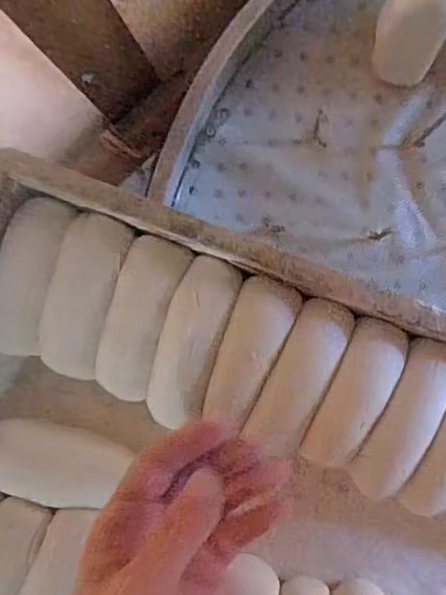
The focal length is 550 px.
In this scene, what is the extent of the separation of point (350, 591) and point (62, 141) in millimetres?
404

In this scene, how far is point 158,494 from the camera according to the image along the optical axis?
26.2 cm

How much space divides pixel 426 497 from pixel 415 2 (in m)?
0.300

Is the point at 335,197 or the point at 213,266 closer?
the point at 213,266

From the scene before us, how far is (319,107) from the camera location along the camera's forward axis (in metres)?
0.448

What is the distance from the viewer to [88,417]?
14.48 inches

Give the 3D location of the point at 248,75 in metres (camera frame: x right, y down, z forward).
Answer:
(0.024, -0.160, 0.450)

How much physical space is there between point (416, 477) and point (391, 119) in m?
0.274

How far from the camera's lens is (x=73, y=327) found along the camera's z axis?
327 millimetres

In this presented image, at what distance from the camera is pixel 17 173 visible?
322 millimetres

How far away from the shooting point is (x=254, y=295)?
1.054 feet

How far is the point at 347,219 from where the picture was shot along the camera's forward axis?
43.4 cm

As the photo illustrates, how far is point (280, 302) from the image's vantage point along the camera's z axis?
1.052 feet

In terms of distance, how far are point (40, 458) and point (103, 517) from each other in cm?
11.3

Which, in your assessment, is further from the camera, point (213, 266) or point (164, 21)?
point (164, 21)

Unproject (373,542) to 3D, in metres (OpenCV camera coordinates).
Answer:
(0.102, 0.166, 0.338)

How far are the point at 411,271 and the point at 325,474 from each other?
176 mm

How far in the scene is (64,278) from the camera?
32.7cm

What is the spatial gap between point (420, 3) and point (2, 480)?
38.6 centimetres

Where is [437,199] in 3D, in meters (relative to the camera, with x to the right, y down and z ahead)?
(0.168, -0.072, 0.427)

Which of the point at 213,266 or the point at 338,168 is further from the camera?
the point at 338,168
